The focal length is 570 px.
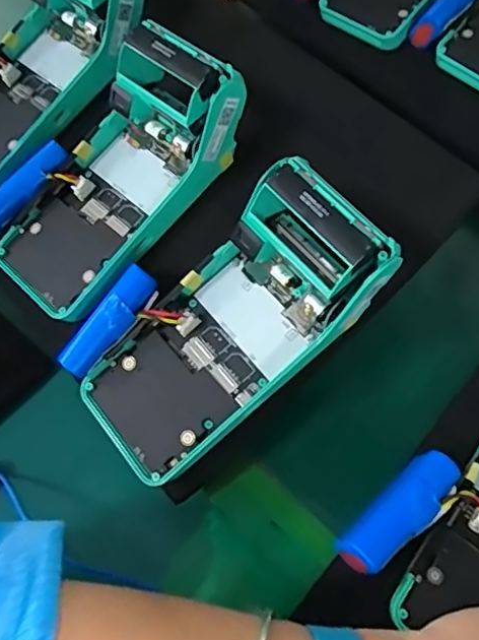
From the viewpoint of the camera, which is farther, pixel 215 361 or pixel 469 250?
pixel 469 250

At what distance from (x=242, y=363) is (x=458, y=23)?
30.8cm

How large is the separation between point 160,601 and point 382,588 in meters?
0.11

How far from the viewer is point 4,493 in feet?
1.11

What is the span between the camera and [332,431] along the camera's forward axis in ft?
1.15

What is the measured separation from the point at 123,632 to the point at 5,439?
169 mm

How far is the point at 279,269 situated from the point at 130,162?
126 millimetres

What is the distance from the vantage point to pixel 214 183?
34.6 centimetres

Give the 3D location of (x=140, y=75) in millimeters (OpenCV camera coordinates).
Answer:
(-59, -147, 335)

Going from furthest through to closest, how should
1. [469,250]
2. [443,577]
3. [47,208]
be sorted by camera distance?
[469,250] → [47,208] → [443,577]

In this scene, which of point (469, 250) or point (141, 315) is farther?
point (469, 250)

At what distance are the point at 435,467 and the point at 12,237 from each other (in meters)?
0.27

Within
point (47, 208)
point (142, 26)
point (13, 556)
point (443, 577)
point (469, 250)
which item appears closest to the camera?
point (13, 556)

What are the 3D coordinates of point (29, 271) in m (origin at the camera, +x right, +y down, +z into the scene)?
(-0.129, -0.030, 0.349)

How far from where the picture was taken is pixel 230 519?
327 mm

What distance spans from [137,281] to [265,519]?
148mm

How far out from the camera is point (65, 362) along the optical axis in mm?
302

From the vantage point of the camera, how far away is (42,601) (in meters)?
0.21

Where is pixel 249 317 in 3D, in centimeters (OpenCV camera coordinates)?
(0.5, -0.2, 31.3)

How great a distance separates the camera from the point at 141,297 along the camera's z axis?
308mm

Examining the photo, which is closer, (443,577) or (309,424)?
(443,577)

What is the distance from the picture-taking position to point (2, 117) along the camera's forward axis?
378 mm

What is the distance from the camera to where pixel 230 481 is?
0.32m
